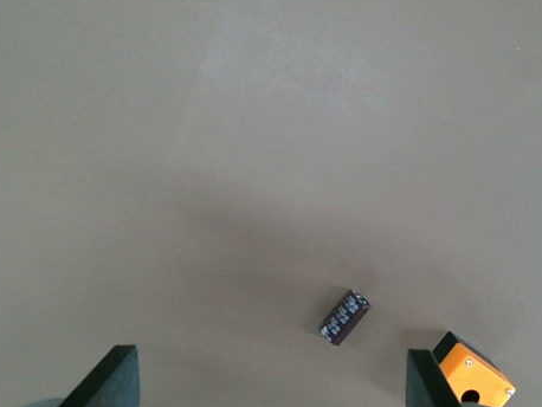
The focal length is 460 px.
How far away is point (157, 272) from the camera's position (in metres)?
0.556

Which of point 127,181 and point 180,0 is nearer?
point 180,0

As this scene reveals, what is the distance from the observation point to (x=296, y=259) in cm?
54.3

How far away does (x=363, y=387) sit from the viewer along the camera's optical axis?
56.3 centimetres

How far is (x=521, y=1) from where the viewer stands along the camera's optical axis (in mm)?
481

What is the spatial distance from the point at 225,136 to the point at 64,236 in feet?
0.735

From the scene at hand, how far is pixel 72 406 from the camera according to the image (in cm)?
12.0

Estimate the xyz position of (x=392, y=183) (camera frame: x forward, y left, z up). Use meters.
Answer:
(0.522, -0.141, 0.023)

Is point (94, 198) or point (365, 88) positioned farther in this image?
point (94, 198)

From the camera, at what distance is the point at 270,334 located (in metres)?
0.560

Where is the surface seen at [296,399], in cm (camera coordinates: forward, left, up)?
(57.1, -3.2, -24.3)

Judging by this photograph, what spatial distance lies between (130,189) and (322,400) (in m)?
0.346

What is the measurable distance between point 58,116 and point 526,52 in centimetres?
53.4

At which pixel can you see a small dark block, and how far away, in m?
(346, 317), 0.520 m

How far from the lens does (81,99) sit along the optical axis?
530mm

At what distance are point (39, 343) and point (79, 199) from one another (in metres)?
0.188

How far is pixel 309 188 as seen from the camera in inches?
20.82

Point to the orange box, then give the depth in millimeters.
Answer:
[482, 376], 487 millimeters
